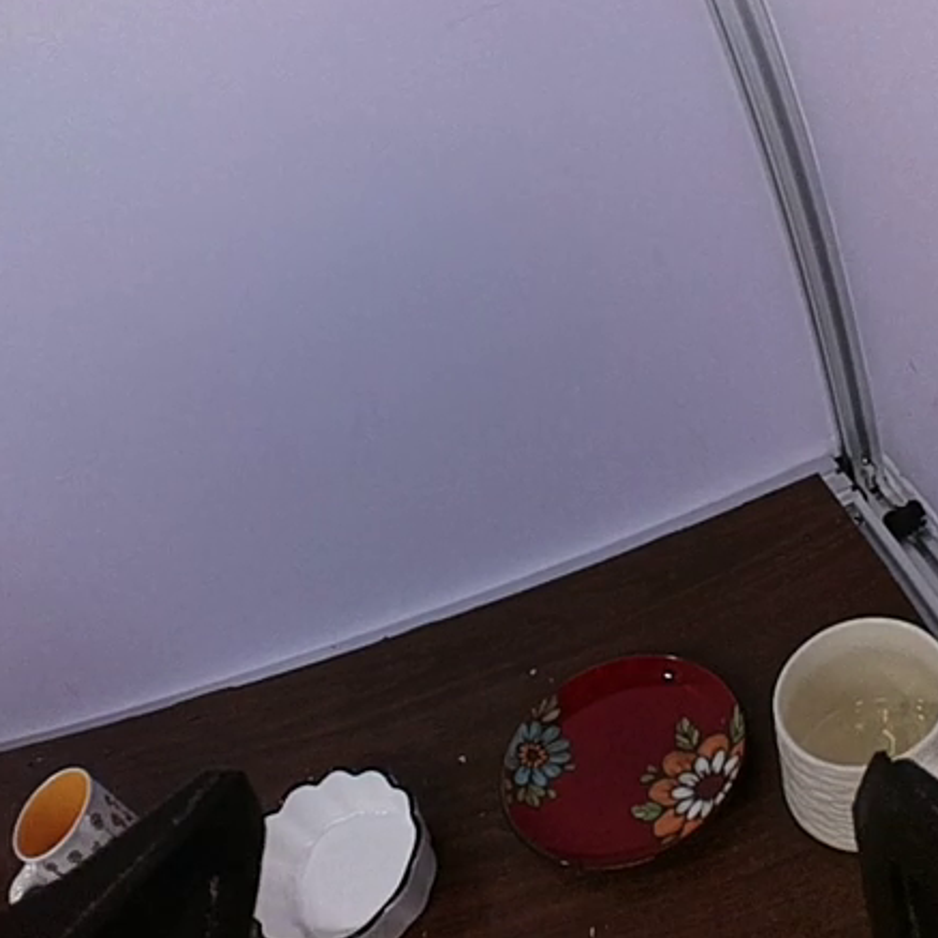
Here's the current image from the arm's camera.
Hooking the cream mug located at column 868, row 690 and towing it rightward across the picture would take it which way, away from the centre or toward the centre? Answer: away from the centre
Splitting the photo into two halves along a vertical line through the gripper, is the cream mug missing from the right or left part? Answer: left
